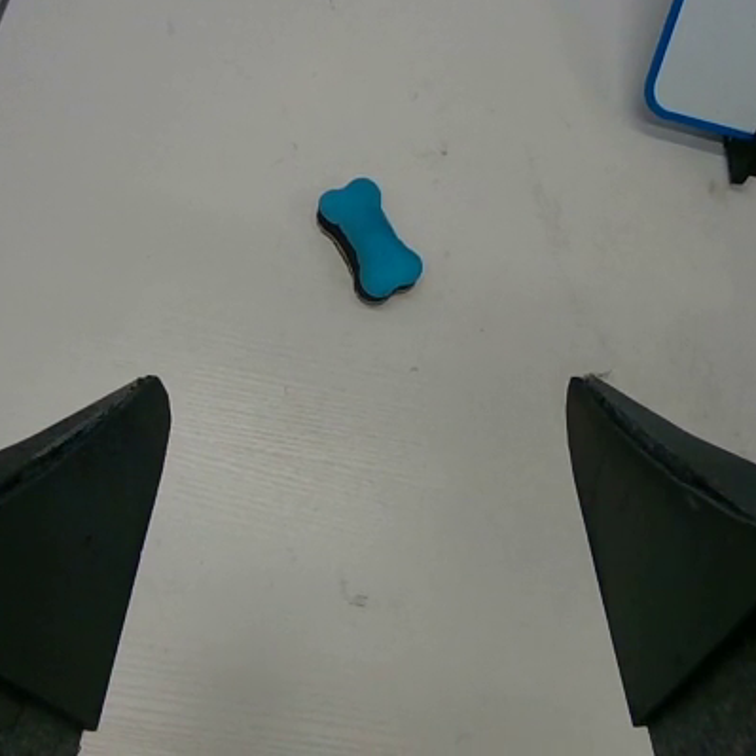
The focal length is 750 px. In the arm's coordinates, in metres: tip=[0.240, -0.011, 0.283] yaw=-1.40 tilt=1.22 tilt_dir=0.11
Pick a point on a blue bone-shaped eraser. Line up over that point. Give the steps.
Blue bone-shaped eraser: pixel (387, 268)
Where the gripper would land: (298, 501)
Gap right in the picture ≈ 0.042 m
Gap up in the picture ≈ 0.131 m
Picture right, in the arm's axes = (cos(yaw), sin(yaw)) = (cos(-1.40), sin(-1.40)) = (0.170, -0.985)
Picture up, in the arm's axes = (-sin(yaw), cos(yaw)) = (0.985, 0.170)
Move = gap right · picture right + gap up · picture up = 0.042 · (0.170, -0.985) + 0.131 · (0.985, 0.170) = (0.136, -0.019) m
Goal = tip + move = (0.240, -0.011) + (0.136, -0.019) = (0.376, -0.030) m
Distance to move = √(0.136² + (-0.019)²) = 0.137 m
Lined up before the move (within 0.02 m)? 0.137 ≥ 0.02, so no
